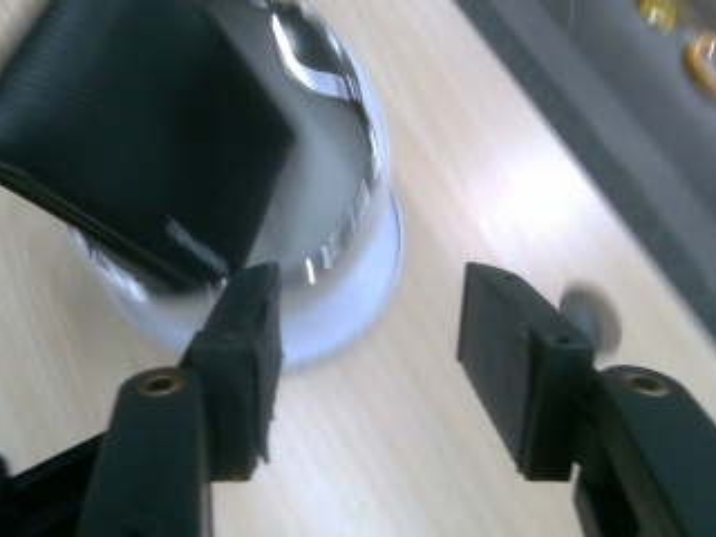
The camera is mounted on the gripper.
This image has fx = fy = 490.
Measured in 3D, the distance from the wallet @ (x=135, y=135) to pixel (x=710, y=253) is 160.5 cm.
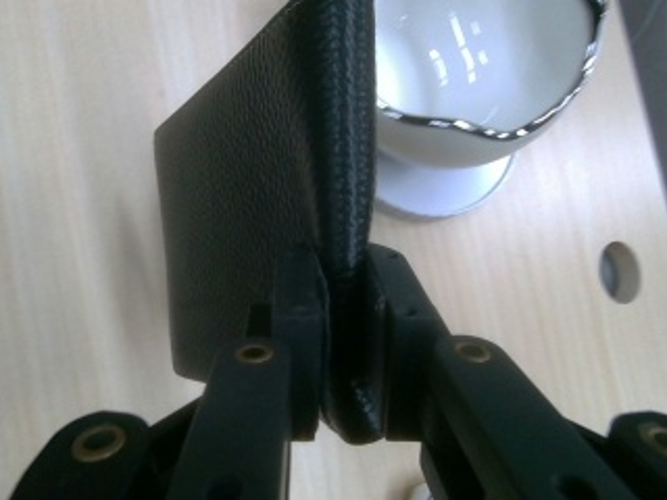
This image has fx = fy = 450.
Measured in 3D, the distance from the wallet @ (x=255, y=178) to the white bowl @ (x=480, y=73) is 19.3 cm.
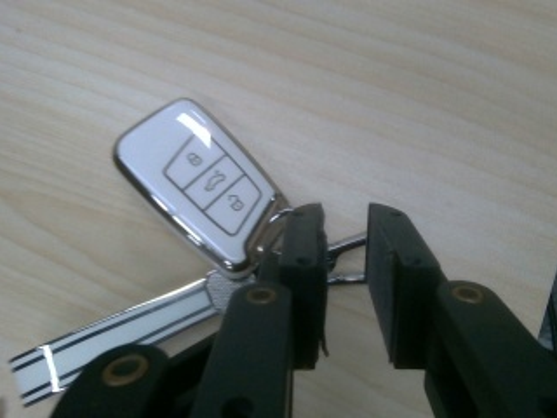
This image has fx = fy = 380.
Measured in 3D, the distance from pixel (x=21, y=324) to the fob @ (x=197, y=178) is 9.2 cm.
